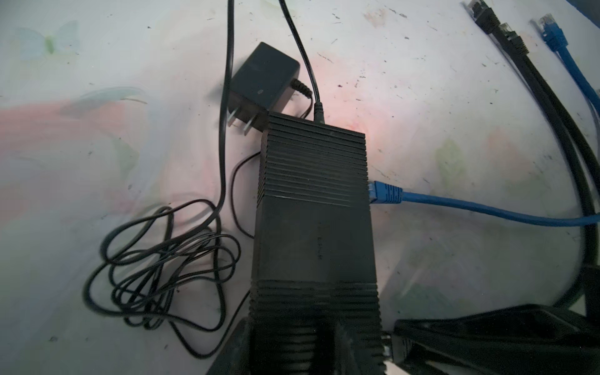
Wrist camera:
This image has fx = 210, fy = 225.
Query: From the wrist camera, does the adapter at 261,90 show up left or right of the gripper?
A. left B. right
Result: A
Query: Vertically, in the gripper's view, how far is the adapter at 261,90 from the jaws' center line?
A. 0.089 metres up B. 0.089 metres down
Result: A
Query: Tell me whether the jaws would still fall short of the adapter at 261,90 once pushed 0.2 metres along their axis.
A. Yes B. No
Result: B
